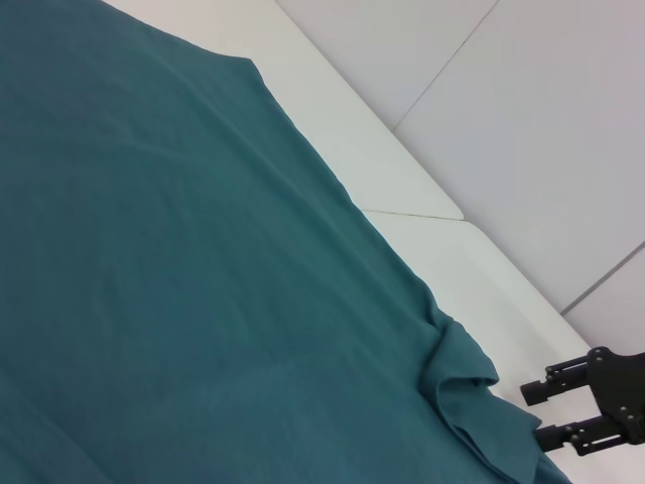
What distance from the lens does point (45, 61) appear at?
481 mm

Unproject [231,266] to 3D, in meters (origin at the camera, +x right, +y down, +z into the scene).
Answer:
(-0.059, 0.015, 0.431)

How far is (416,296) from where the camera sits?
561 millimetres

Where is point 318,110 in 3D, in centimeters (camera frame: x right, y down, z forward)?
(0.5, -18.2, 82.5)

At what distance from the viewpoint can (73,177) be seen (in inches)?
15.63

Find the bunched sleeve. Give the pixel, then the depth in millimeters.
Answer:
(459, 377), 480 millimeters

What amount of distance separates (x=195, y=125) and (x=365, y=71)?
1.735 feet

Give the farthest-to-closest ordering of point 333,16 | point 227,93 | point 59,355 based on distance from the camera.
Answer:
1. point 333,16
2. point 227,93
3. point 59,355

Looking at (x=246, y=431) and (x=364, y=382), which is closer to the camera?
(x=246, y=431)

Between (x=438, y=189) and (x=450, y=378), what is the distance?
18.33 inches

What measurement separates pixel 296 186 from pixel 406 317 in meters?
0.166

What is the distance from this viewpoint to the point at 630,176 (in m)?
0.758

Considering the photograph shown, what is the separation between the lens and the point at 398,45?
96.7 centimetres

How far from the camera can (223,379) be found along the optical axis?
0.346 metres

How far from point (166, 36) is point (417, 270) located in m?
0.366

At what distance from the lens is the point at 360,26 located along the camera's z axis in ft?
3.323

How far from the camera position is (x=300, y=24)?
43.02 inches

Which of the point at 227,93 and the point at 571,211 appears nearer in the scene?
the point at 227,93
